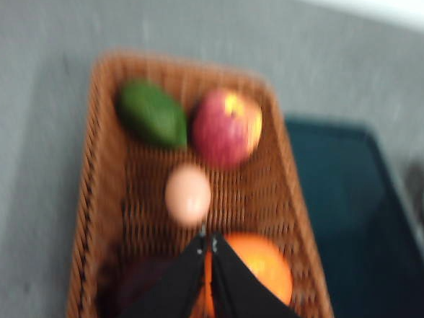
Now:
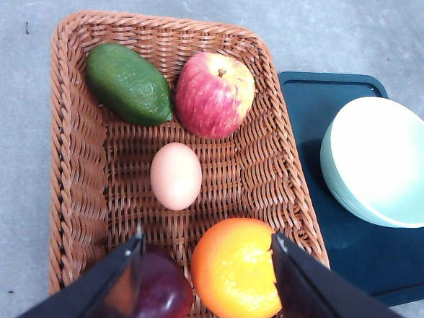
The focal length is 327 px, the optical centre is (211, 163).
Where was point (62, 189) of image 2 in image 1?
[90, 193]
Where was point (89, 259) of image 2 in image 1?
[105, 260]
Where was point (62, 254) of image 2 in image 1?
[85, 250]
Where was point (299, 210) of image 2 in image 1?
[298, 231]
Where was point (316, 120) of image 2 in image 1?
[315, 158]
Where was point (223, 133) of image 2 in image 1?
[231, 161]
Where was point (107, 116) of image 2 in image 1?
[129, 138]
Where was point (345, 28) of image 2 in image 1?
[342, 82]
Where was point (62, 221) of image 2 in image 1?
[88, 220]
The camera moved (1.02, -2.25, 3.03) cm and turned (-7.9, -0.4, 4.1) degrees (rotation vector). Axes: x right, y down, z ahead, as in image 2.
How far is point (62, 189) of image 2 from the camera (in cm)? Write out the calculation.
Match in image 1: (90, 193)
Lens distortion: small
With the camera's turn undone = (90, 193) rotated by (7.9, 0.4, -4.1) degrees = (94, 156)
Parallax in y = 156 − 189 = -33 px
Pixels from centre = 156 − 163 = -7 px
Depth = (focal length × move down − pixels from centre × move ahead) ÷ parallax = (327 × (-2.25) − (-7) × 3.03) ÷ (-33) = (-735.75 − (-21.21)) ÷ (-33) = -714.54 ÷ (-33) = 21.7 cm
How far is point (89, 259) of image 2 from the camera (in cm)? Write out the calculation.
Match in image 1: (105, 260)
Lens distortion: small
With the camera's turn undone = (105, 260) rotated by (7.9, 0.4, -4.1) degrees = (116, 219)
Parallax in y = 219 − 259 = -40 px
Pixels from centre = 219 − 163 = 56 px
Depth = (focal length × move down − pixels from centre × move ahead) ÷ parallax = (327 × (-2.25) − 56 × 3.03) ÷ (-40) = (-735.75 − 169.68) ÷ (-40) = -905.43 ÷ (-40) = 22.6 cm
